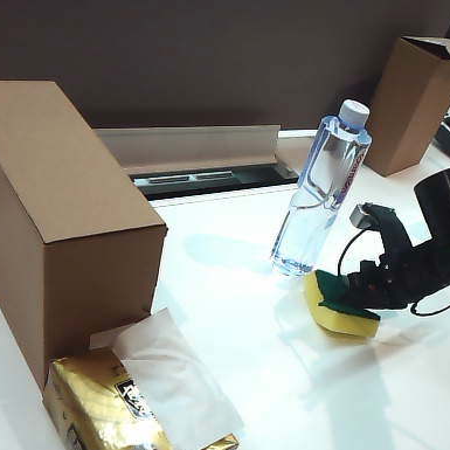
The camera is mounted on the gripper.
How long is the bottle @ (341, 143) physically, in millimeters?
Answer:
235 mm
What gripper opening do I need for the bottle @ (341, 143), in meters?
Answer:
0.059 m
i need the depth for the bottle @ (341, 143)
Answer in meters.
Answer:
0.588 m
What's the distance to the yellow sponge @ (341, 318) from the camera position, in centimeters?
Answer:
62.9 cm
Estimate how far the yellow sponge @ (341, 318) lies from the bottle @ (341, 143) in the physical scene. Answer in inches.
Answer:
7.9 in
